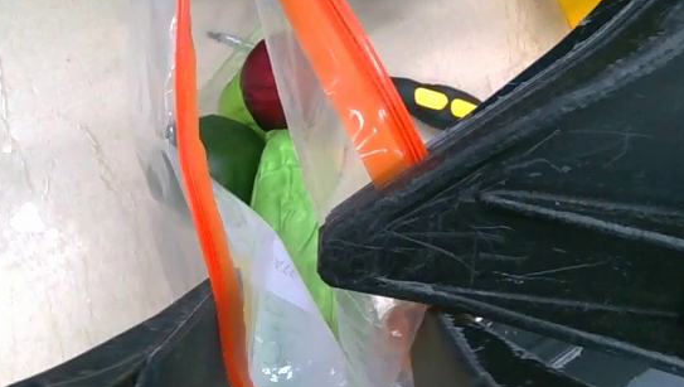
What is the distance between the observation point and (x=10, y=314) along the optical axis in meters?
0.306

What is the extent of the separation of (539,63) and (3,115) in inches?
12.13

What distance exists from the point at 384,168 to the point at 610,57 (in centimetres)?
4.5

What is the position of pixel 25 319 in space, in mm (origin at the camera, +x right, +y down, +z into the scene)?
(-179, 71, 308)

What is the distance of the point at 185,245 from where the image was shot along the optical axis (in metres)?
0.337

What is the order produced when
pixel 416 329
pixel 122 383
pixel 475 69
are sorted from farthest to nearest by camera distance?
pixel 475 69
pixel 416 329
pixel 122 383

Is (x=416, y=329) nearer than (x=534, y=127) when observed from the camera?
No

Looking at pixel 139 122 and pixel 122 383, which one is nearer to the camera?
pixel 122 383

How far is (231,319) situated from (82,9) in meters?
0.278

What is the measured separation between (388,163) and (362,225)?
1.4 centimetres

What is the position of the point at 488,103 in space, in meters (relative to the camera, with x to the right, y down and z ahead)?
(0.030, -0.019, 0.112)

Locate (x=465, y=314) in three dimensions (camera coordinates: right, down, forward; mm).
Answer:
(25, 24, 109)

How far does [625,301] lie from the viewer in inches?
4.20

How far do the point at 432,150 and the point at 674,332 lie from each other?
0.193 feet

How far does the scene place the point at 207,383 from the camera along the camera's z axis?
0.109m

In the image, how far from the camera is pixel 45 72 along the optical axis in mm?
320

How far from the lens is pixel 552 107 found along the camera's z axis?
0.094 metres

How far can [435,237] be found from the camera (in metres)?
0.106

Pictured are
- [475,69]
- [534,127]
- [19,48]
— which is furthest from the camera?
[475,69]

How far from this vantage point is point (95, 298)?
1.047 ft

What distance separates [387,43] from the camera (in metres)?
0.387

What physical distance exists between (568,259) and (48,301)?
30.0cm

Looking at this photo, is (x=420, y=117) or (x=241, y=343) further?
(x=420, y=117)
